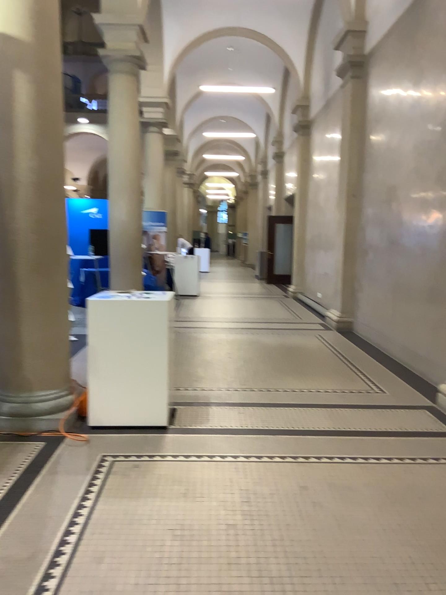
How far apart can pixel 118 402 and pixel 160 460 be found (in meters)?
0.69

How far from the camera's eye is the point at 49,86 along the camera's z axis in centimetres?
357

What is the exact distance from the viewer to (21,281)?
360 cm

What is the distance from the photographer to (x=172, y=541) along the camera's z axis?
2367mm

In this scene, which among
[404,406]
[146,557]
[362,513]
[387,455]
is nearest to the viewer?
[146,557]

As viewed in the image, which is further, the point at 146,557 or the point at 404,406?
the point at 404,406

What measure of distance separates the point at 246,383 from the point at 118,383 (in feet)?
5.08

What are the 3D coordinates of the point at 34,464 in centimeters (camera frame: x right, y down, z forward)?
(-118, 110, 311)

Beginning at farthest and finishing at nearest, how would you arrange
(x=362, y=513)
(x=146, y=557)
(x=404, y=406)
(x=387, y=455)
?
1. (x=404, y=406)
2. (x=387, y=455)
3. (x=362, y=513)
4. (x=146, y=557)

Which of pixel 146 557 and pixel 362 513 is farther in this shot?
pixel 362 513

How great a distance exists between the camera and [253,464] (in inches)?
126

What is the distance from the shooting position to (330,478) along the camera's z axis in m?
3.01

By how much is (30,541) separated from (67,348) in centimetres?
179

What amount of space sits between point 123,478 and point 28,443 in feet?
2.88

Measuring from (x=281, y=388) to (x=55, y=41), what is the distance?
3480 mm

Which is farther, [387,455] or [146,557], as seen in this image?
[387,455]

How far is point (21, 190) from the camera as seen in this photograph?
11.6 ft

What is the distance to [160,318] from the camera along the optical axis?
3693 mm

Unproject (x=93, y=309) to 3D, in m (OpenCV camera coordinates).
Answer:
(-0.96, 0.14, 3.67)

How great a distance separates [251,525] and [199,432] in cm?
125

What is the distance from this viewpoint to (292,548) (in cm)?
233

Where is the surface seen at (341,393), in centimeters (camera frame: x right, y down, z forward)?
(113, 96, 466)

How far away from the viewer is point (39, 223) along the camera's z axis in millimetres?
3621
